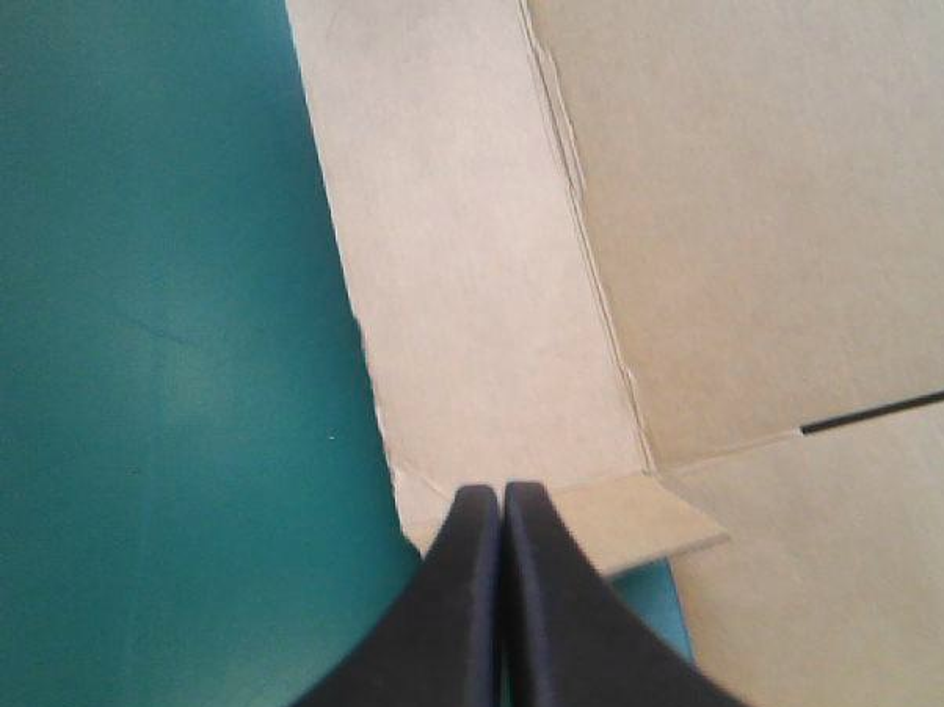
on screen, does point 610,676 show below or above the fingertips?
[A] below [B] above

[A]

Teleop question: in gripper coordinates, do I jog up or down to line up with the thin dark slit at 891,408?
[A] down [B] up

[A]

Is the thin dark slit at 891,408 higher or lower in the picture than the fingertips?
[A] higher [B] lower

[A]

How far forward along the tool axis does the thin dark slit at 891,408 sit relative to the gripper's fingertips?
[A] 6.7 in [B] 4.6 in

[A]

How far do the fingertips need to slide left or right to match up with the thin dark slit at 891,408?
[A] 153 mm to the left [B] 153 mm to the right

[B]

